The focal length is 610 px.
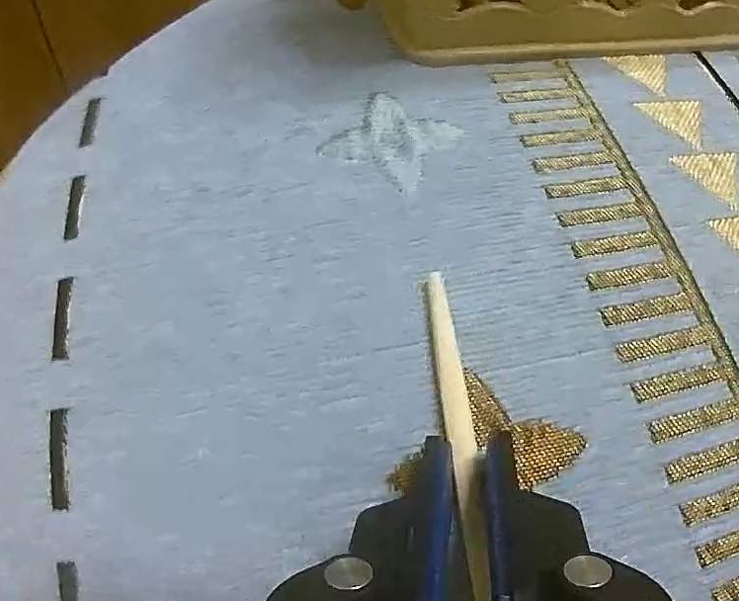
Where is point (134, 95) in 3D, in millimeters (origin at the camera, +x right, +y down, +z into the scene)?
(-88, -74, 204)

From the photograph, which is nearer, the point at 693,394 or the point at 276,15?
the point at 693,394

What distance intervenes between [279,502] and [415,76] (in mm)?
142

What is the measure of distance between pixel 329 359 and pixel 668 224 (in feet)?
0.33

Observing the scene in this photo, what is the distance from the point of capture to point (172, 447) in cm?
13.5

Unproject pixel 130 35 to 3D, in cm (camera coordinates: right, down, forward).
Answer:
(-16.7, -17.5, 36.1)

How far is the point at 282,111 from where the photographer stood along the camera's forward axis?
0.19 metres

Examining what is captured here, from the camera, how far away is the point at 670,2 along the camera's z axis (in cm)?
18.2

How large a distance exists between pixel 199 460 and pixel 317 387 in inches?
1.29

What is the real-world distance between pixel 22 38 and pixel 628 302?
397 millimetres

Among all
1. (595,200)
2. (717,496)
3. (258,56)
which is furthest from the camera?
(258,56)

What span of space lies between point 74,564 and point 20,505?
0.89 inches

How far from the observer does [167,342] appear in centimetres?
15.0

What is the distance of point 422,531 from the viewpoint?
0.09 meters

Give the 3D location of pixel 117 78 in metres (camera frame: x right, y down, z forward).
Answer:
(-0.100, -0.084, 0.211)

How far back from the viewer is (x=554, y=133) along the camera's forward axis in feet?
0.58

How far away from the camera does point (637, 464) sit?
0.406 feet

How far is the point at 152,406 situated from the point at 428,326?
71mm

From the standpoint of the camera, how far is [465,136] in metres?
0.18

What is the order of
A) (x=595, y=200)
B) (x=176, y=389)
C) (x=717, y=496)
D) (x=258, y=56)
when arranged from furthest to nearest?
(x=258, y=56)
(x=595, y=200)
(x=176, y=389)
(x=717, y=496)

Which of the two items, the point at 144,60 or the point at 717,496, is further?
the point at 144,60

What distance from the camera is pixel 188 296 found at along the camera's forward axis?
156 mm
